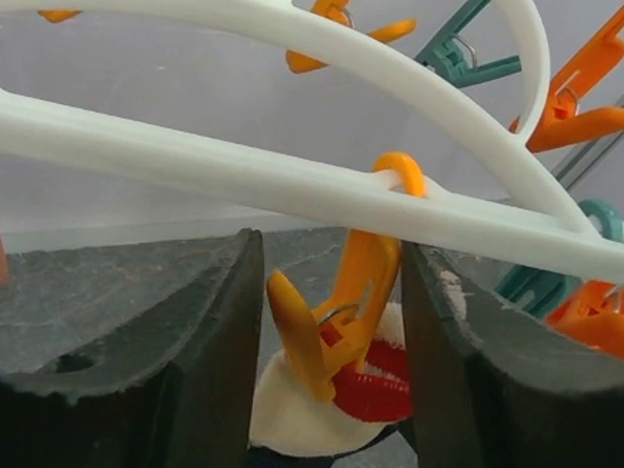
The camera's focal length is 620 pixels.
- Work out how far the cuff near x=373, y=378 is from the camera's viewpoint. Use cm.
= 15.5
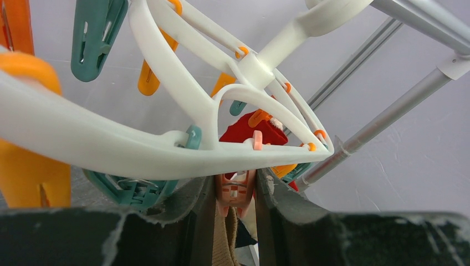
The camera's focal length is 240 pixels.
- Work out how far the salmon-pink plastic clip near x=235, y=194 is from the camera's viewpoint. Use cm.
= 12.9
